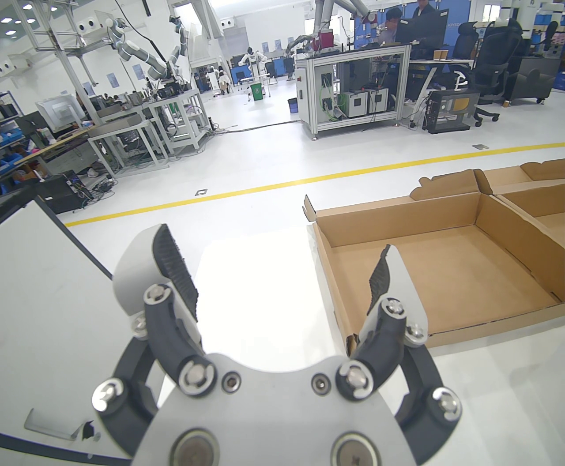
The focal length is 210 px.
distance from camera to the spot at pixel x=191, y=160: 3.13 m
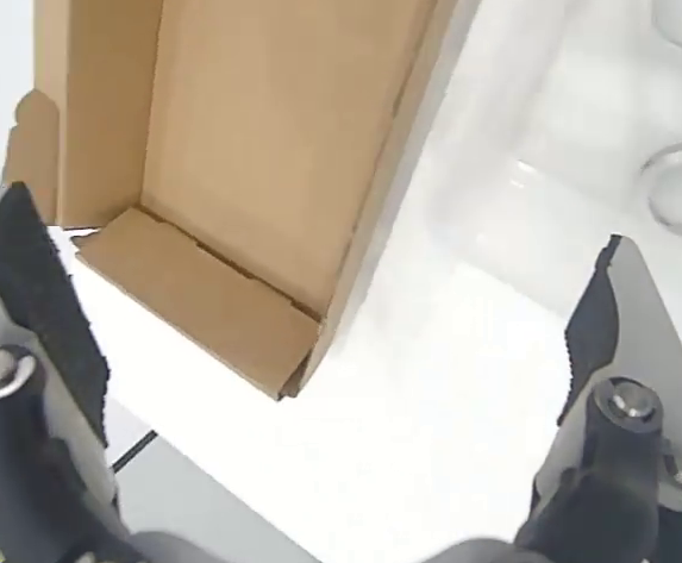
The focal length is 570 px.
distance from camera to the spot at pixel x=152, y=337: 0.56 m
